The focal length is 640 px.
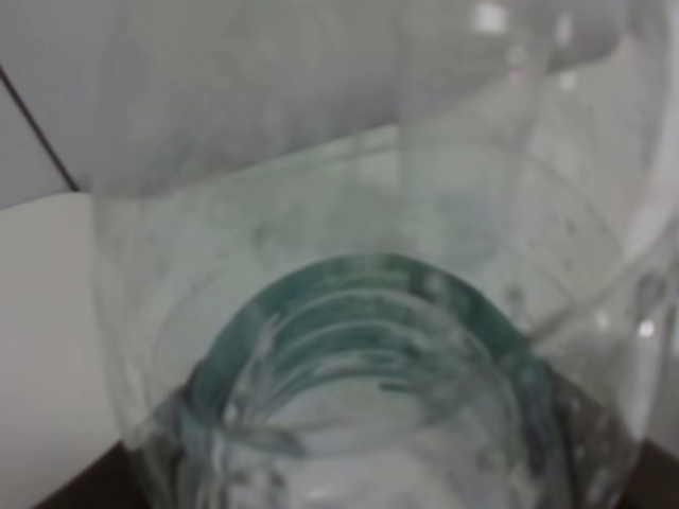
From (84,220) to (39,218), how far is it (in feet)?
0.090

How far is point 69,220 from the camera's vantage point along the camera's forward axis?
1.204ft

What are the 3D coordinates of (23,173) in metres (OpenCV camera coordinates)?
(-0.183, -0.045, 0.378)

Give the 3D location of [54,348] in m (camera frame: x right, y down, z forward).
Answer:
(-0.136, 0.047, 0.312)

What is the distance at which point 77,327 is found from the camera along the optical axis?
0.318 meters

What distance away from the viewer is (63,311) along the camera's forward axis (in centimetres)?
32.5

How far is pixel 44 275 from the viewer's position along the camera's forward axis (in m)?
0.341

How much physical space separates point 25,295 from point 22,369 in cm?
4.5

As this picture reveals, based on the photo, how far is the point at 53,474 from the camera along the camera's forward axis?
0.270 metres

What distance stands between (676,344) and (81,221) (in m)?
0.308

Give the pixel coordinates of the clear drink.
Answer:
(318, 468)

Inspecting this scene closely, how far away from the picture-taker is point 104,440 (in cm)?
27.7

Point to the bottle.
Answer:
(361, 350)

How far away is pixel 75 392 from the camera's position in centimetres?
29.5

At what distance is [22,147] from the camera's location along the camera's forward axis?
0.371 m
